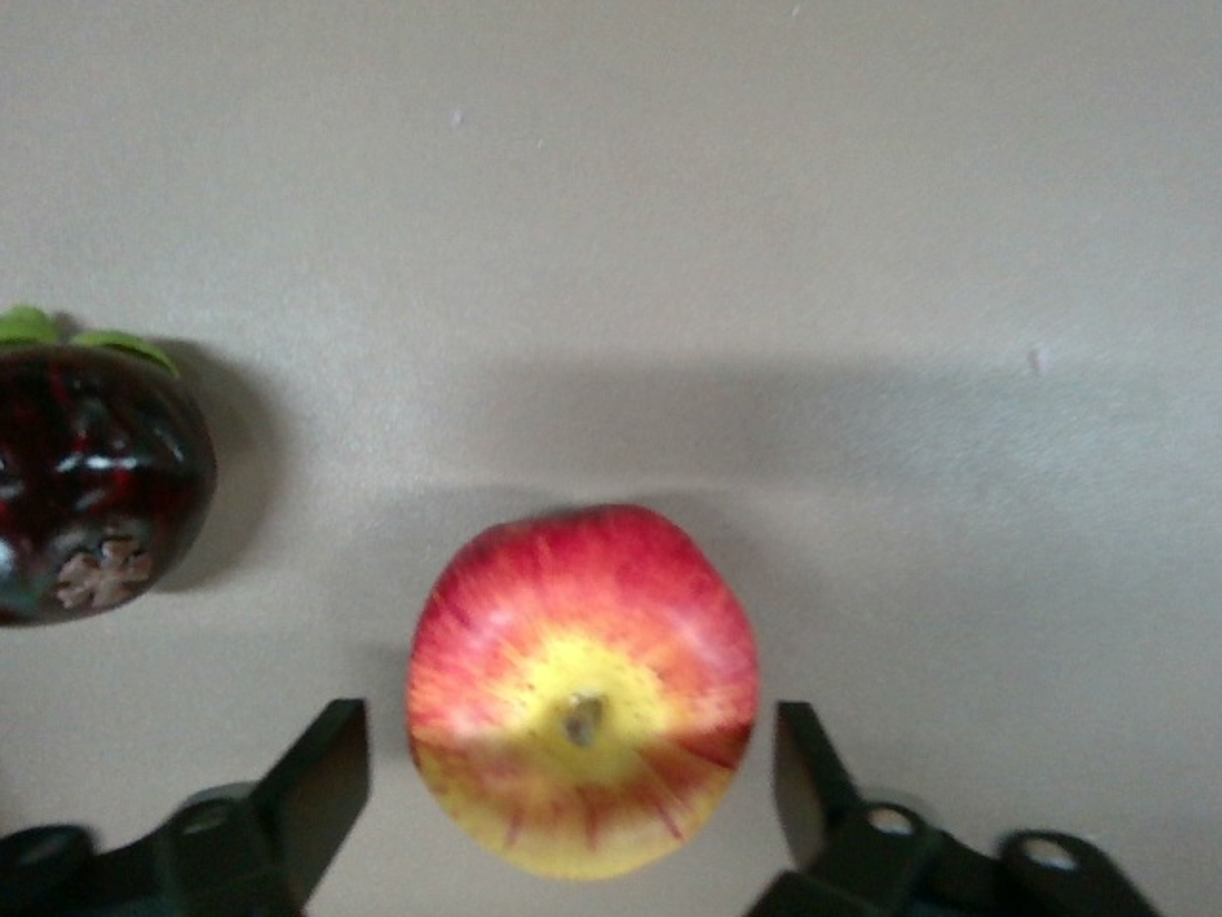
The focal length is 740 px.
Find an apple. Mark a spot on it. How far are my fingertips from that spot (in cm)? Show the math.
Where the fingertips would meet: at (570, 746), depth ~ 16.4 cm
Apple: at (585, 684), depth ~ 13.1 cm
Ahead = object depth - fingertip depth = 13.1 - 16.4 = -3.3 cm
Right of the fingertips ~ 0.5 cm
Down from the fingertips ~ -2.4 cm
Total distance = sqrt(ahead**2 + right**2 + down**2) = sqrt((-3.3)**2 + 0.5**2 + (-2.4)**2) = 4.1 cm
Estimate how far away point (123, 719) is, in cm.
19.1
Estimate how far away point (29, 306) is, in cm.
16.5
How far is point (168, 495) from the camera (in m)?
0.151
